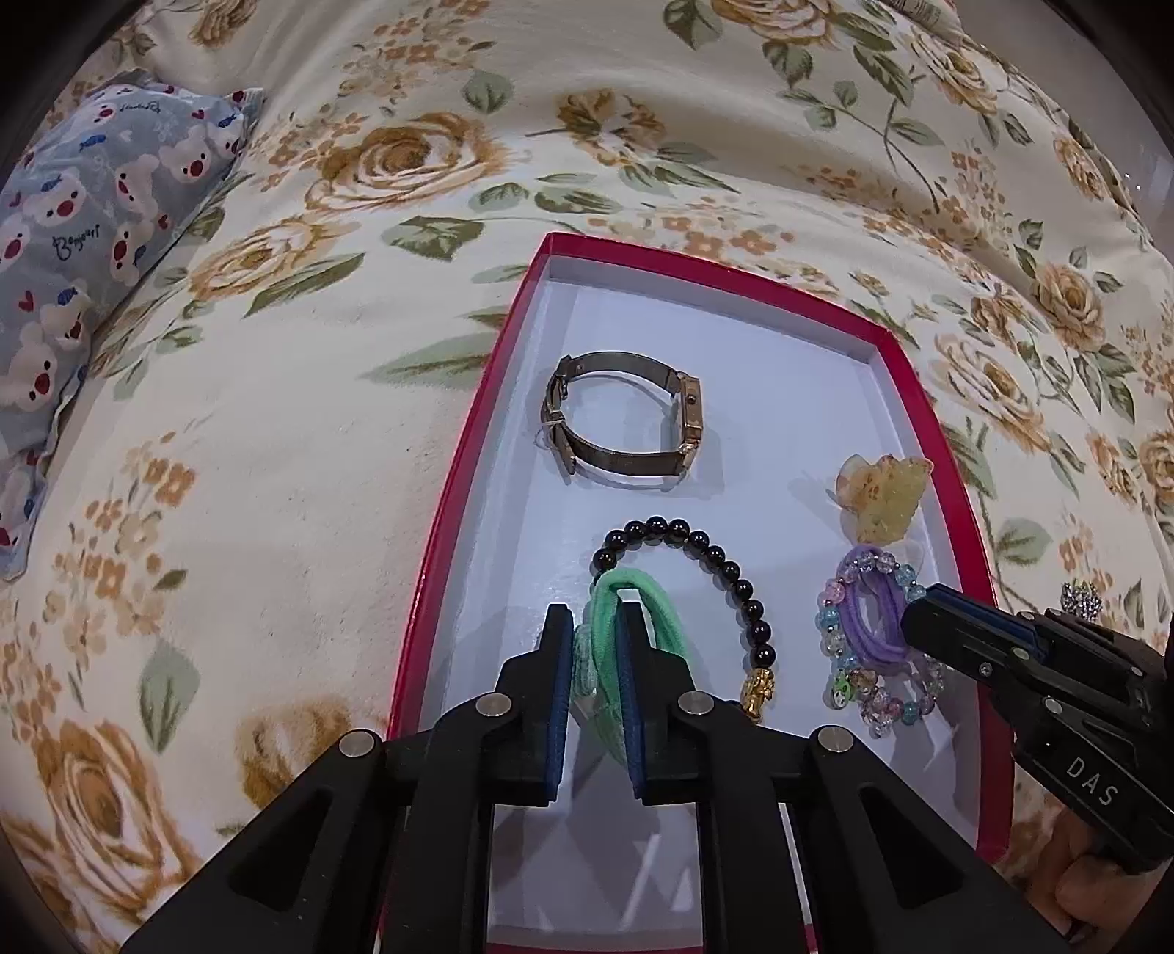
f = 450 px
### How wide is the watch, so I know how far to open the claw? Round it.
6 centimetres

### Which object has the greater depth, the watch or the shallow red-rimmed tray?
the shallow red-rimmed tray

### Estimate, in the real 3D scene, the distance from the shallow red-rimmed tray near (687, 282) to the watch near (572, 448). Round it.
13 centimetres

